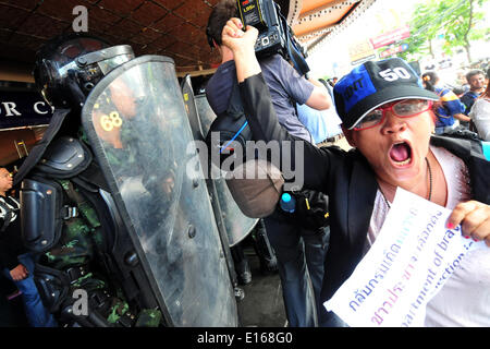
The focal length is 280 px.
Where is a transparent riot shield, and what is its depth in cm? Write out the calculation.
Pixel: (160, 189)
Opposite edges: (119, 67), (206, 324)
Span in the image = sqrt((206 - 119)^2 + (324 - 67)^2) = 271 px
True span ≈ 91.0 cm
Depth = focal length * true span / span in the image = 280 * 91.0 / 271 = 94.0 cm
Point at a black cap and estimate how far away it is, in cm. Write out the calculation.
Pixel: (376, 88)
Opposite edges: (335, 101), (417, 75)
Span in the image = sqrt((417 - 335)^2 + (101 - 75)^2) = 86 px
True span ≈ 21.2 cm
Depth = focal length * true span / span in the image = 280 * 21.2 / 86 = 69.0 cm
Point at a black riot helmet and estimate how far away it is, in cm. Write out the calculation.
Pixel: (75, 67)
Opposite edges: (36, 85), (130, 46)
Span in the image = sqrt((130 - 36)^2 + (85 - 46)^2) = 102 px
True span ≈ 37.1 cm
Depth = focal length * true span / span in the image = 280 * 37.1 / 102 = 101.8 cm
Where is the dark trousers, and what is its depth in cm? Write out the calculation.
Pixel: (298, 268)
Opposite edges: (291, 224), (308, 326)
Span in the image = sqrt((308 - 291)^2 + (326 - 224)^2) = 103 px
True span ≈ 45.9 cm
Depth = focal length * true span / span in the image = 280 * 45.9 / 103 = 124.8 cm
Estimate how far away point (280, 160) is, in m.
0.806
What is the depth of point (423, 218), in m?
0.627
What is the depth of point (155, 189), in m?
0.920
